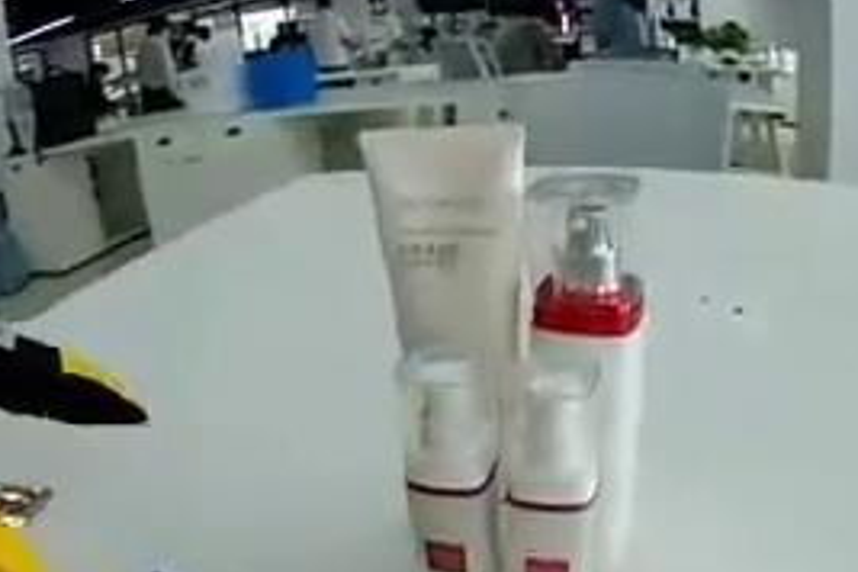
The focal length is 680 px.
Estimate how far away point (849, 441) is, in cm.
33.1
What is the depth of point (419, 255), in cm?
24.7
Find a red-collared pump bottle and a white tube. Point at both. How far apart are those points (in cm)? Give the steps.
Red-collared pump bottle: pixel (589, 294), depth: about 22.5 cm
White tube: pixel (448, 187), depth: about 23.4 cm
Difference across the image: about 6.2 cm
Depth difference = 23.4 - 22.5 = 0.9 cm
Straight-line distance = sqrt(difference across the image^2 + depth difference^2) = sqrt(6.2^2 + 0.9^2) = 6.3 cm
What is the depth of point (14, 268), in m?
3.357
